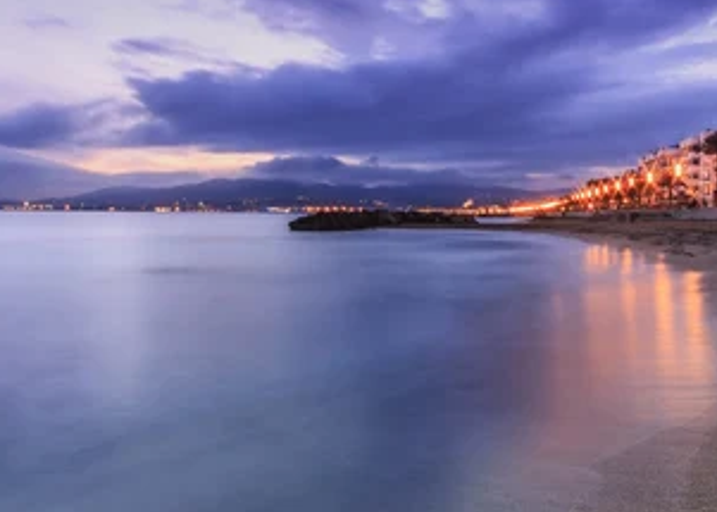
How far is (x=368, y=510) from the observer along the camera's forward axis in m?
6.48

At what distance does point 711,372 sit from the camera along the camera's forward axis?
10772mm

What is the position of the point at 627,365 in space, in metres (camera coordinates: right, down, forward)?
(4.16, 1.72, 11.98)

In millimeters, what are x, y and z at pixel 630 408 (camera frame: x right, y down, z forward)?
(3239, 1835, 9196)

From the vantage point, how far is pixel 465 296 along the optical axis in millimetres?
25784

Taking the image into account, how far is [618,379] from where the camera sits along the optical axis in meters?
11.0

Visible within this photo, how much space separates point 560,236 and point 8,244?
49716 millimetres

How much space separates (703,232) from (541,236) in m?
22.7

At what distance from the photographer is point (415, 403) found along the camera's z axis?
1057 cm

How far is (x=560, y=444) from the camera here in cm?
795

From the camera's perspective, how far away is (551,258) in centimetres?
4170

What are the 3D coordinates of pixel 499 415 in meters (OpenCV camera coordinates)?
(1.72, 1.97, 9.44)

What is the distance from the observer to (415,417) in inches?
383

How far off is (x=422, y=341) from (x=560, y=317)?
14.3 ft

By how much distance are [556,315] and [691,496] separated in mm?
13698

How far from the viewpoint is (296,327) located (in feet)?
63.7
